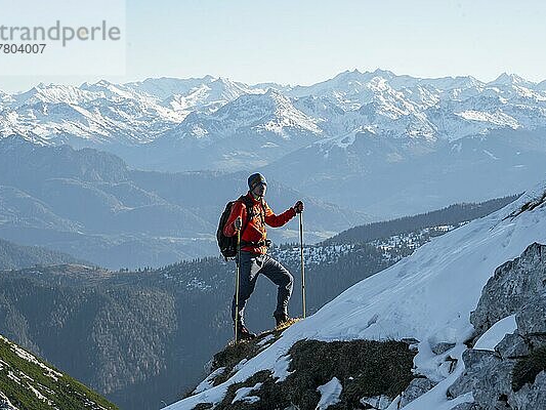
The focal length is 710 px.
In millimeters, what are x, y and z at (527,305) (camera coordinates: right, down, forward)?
(3803, 1511, 10564)

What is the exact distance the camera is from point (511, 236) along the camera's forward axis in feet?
51.8

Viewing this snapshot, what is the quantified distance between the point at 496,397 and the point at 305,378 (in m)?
5.33

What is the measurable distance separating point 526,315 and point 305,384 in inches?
212

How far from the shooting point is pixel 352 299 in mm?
19015

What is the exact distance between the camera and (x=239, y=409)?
1478cm

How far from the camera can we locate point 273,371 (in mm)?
15883

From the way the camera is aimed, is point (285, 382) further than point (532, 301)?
Yes

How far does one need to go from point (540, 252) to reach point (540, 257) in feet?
0.34

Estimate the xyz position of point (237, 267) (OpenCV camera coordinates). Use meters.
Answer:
(-1.08, 1.86, 21.26)

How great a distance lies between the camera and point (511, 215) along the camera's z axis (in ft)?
63.1

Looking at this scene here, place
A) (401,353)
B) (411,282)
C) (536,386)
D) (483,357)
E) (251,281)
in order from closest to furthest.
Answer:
(536,386), (483,357), (401,353), (411,282), (251,281)

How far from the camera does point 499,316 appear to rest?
12453mm

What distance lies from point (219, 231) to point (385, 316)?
720cm

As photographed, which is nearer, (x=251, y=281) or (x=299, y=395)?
(x=299, y=395)

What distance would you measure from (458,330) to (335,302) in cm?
639

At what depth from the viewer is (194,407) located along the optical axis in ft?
55.2

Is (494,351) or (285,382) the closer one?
(494,351)

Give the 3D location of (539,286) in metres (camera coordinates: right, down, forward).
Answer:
(4.53, 1.38, 12.00)

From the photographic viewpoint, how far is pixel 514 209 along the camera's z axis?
19681 mm

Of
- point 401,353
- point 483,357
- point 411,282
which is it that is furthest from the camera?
point 411,282

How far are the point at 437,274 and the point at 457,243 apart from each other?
3498 mm

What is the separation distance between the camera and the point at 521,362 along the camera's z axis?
9.87 meters
